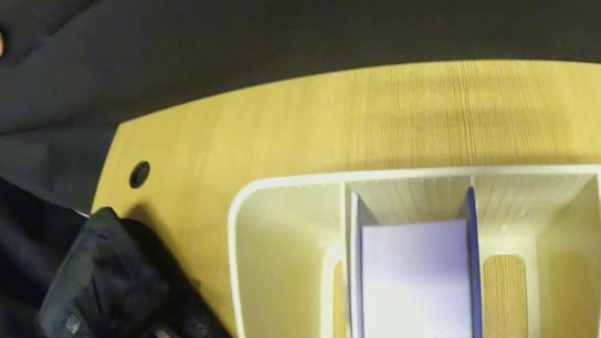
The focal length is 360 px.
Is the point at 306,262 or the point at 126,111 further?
the point at 126,111

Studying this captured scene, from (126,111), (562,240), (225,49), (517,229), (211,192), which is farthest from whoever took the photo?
(126,111)

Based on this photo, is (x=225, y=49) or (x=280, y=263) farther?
(x=225, y=49)

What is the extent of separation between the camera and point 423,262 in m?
0.111

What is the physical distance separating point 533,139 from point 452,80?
13.9 centimetres

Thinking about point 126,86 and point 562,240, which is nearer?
point 562,240

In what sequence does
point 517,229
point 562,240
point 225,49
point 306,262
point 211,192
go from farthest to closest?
point 211,192
point 225,49
point 306,262
point 517,229
point 562,240

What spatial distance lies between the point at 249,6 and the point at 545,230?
395mm

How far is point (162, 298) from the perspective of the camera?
0.395 meters

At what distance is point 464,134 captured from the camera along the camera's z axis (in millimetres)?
380

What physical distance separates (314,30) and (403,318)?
14.59 inches

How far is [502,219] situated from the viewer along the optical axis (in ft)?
0.843

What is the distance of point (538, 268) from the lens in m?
0.280

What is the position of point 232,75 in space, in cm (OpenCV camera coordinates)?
(-10.8, -15.8, 51.1)

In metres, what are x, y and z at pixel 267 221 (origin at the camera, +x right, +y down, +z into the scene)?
(-0.026, 0.045, 0.276)

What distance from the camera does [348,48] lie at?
42.3 cm

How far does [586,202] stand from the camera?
178mm

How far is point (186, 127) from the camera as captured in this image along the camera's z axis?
0.594 meters

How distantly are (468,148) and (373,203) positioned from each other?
0.641ft

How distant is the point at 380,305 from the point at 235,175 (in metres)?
0.408

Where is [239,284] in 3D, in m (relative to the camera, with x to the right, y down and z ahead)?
(-0.048, 0.091, 0.243)

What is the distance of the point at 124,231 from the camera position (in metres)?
0.440

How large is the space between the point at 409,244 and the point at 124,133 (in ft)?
2.358
